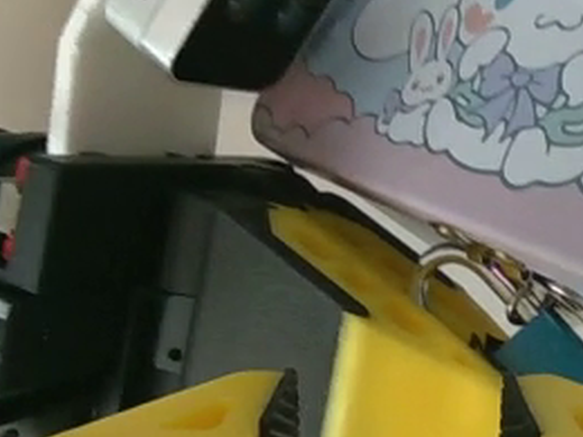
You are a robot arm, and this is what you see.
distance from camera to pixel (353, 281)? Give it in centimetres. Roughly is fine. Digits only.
17
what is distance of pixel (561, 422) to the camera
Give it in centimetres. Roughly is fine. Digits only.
8
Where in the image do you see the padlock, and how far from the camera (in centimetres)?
(554, 350), 16cm
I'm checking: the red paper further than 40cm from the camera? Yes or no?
not in view
